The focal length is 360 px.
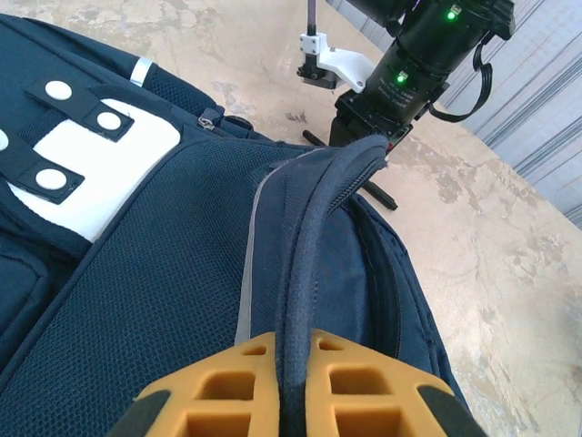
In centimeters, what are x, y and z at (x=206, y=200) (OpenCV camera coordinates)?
(-4.7, -0.9, 20.7)

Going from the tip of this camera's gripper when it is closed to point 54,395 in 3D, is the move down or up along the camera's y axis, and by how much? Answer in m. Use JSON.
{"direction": "down", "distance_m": 0.034}

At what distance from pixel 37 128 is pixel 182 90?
0.131m

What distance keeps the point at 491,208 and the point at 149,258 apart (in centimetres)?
47.8

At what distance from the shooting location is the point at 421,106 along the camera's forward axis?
1.005 feet

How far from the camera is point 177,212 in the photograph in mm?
198

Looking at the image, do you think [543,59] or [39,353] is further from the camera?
[543,59]

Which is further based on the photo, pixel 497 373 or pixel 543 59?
pixel 543 59

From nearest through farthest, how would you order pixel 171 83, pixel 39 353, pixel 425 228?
pixel 39 353 → pixel 171 83 → pixel 425 228

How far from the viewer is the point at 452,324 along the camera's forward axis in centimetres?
34.9

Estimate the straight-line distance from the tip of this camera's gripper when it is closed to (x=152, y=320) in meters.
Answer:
0.090

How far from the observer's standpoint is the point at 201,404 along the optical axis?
0.197 feet

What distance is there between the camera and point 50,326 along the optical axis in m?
0.150

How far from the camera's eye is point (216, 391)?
0.240 ft

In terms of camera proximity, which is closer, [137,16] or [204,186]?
[204,186]

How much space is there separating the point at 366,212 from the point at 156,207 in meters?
0.153

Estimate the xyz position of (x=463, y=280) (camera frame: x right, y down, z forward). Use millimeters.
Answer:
(194, 71, 389)

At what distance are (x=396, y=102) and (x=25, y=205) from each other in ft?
0.896

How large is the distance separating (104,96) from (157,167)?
0.076 meters

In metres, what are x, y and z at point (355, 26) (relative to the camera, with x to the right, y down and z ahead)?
(0.141, -0.394, 0.733)

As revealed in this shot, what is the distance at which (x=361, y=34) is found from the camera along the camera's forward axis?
666mm

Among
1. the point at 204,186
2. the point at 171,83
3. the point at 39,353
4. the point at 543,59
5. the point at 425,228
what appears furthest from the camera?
the point at 543,59

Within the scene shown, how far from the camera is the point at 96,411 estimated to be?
0.440ft

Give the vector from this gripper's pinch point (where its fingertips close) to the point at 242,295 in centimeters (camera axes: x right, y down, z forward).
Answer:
(-2.3, 0.5, 8.3)

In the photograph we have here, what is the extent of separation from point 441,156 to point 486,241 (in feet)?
0.476

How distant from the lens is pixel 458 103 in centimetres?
66.6

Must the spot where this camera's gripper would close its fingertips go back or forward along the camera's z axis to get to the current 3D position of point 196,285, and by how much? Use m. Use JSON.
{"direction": "forward", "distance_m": 0.079}
